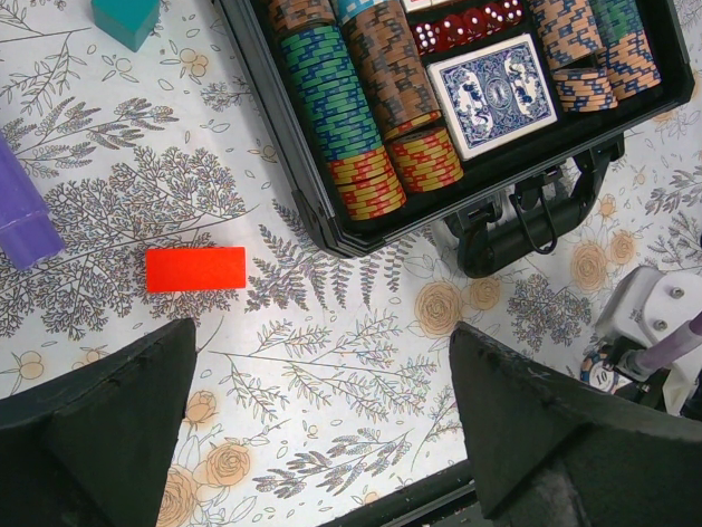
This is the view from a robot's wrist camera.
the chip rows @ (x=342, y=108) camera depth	26.7 centimetres
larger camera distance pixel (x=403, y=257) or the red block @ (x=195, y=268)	Pixel (x=403, y=257)
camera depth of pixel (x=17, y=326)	24.2 centimetres
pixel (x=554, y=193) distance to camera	38.6 centimetres
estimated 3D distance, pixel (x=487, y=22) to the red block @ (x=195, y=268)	25.5 centimetres
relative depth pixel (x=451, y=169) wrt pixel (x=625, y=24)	-6.3 centimetres
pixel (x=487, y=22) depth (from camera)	33.3 centimetres
